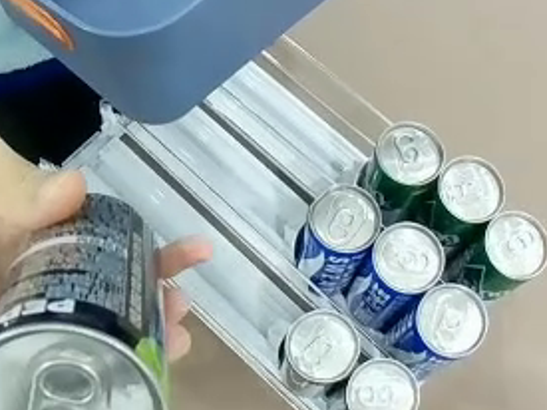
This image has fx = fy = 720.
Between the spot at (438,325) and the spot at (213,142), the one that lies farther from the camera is the spot at (213,142).
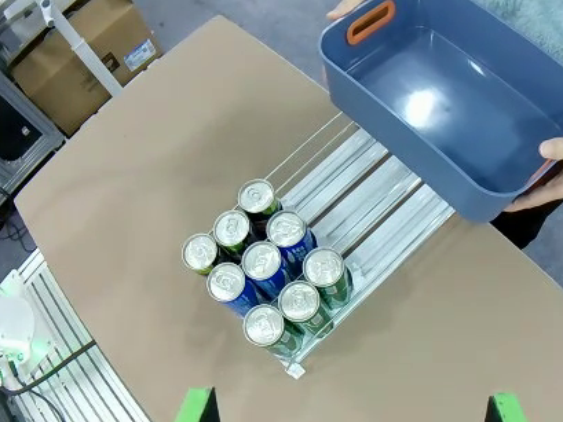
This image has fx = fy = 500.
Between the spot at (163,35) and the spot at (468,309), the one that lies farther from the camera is the spot at (163,35).
